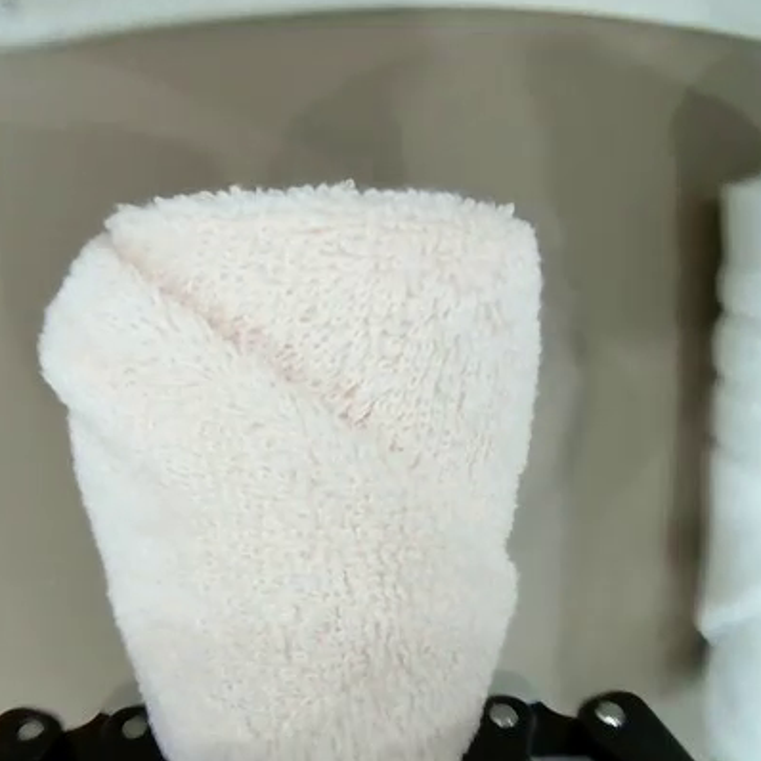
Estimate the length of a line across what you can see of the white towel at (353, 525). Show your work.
Actual span ≈ 5.8 cm
Endpoints: (92, 525), (509, 525)
Span in the image = 509 - 92 = 417 px
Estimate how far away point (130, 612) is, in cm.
9.5
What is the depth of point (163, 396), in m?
0.09
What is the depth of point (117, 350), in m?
0.09
